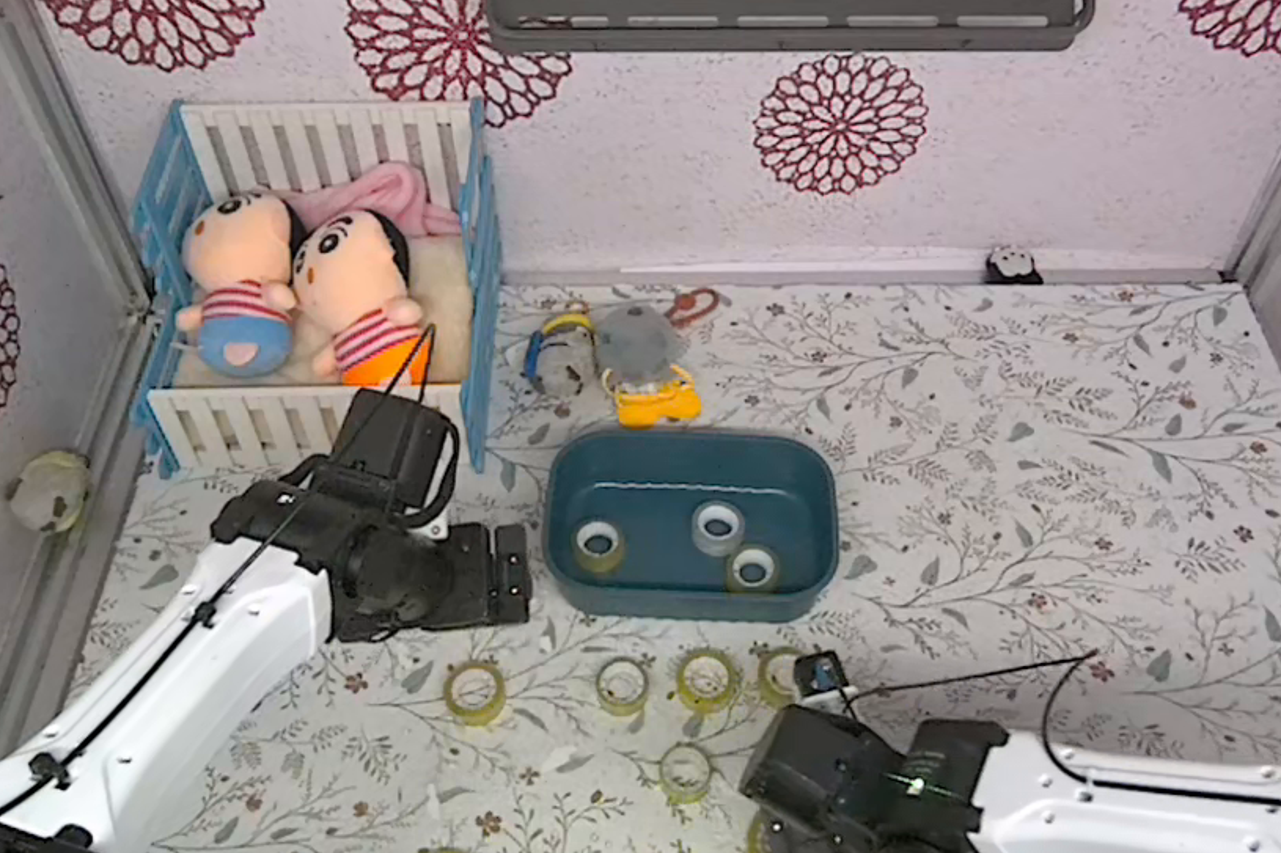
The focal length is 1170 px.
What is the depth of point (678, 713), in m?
0.935
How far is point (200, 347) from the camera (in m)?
1.060
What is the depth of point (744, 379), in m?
1.156
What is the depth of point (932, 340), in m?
1.200
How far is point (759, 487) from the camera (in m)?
1.070
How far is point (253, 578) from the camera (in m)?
0.564
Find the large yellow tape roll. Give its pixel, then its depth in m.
(475, 693), 0.947 m
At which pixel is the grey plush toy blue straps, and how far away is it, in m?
(561, 354), 1.112 m
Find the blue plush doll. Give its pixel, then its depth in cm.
(241, 248), 107.4 cm
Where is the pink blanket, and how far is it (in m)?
(400, 190), 1.126 m
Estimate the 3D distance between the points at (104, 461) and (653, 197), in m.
0.602
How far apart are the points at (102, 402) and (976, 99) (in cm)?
93.1
